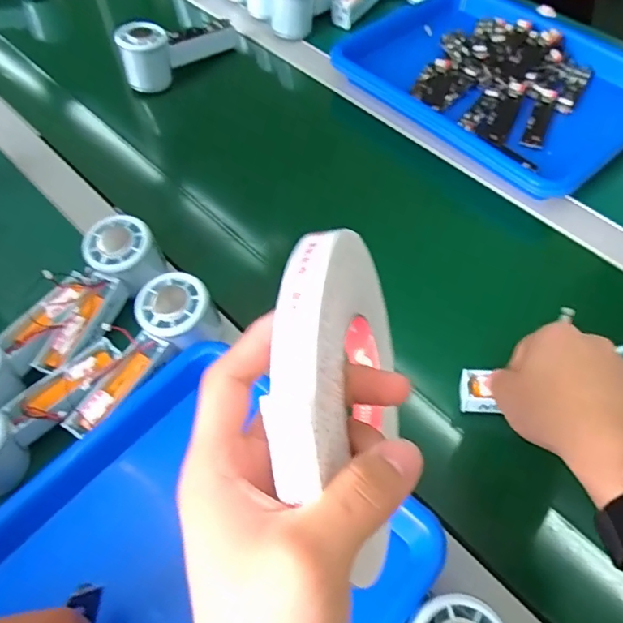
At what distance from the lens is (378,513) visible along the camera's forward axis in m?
0.174

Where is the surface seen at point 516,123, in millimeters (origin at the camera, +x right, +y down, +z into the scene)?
(228, -207, 610)

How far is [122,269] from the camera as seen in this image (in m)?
0.475

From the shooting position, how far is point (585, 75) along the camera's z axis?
0.655 meters

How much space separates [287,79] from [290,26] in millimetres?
83

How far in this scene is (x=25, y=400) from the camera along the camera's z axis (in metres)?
0.424

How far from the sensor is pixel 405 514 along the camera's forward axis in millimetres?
360

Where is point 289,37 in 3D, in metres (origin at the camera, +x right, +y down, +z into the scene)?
(-0.029, -0.362, 0.740)

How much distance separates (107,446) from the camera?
413 millimetres

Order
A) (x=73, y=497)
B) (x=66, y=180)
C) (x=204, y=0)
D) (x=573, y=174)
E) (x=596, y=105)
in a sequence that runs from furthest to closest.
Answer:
1. (x=204, y=0)
2. (x=66, y=180)
3. (x=596, y=105)
4. (x=573, y=174)
5. (x=73, y=497)

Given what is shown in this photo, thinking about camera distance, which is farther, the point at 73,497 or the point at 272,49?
the point at 272,49

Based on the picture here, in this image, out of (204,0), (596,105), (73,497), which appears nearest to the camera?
(73,497)

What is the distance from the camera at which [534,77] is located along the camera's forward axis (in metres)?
0.641

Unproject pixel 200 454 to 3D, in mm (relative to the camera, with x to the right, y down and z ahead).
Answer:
(-40, 53, 197)

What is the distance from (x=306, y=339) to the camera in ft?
0.622

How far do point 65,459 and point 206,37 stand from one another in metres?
0.549

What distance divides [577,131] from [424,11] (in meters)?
0.290

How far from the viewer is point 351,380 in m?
0.222

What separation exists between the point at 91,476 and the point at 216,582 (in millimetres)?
272

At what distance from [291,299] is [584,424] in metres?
0.201

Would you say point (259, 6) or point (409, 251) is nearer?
point (259, 6)

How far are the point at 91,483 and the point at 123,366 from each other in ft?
0.306

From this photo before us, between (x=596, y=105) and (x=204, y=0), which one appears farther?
(x=204, y=0)
